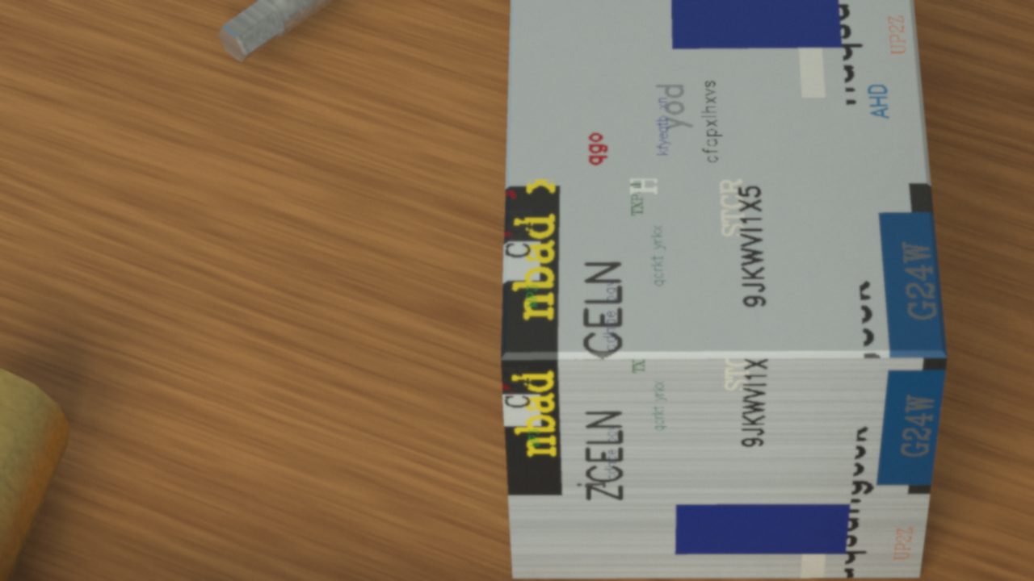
From where the picture was taken, the point at (295, 30) is about 23.5 in away.
The estimated distance from the point at (632, 154) to the point at (498, 219) is 3.0 in.
The box at pixel (718, 290) is at a depth of 18.5 in.
The point at (79, 511) lies at a distance from the box at pixel (718, 290) of about 4.9 in.
